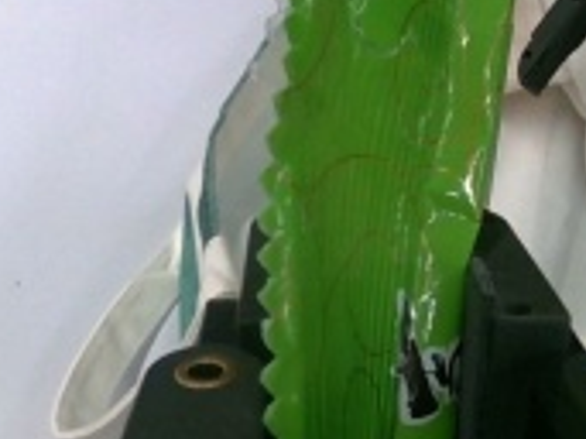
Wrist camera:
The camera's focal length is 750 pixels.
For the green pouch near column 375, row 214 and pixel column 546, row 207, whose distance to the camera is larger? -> Pixel column 546, row 207.
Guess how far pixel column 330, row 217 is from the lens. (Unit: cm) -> 8 centimetres.
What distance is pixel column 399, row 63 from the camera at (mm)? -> 89 millimetres.
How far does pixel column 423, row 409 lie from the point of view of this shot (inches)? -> 4 inches.
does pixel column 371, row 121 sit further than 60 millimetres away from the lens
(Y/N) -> Y.
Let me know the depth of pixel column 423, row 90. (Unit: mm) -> 92 millimetres.
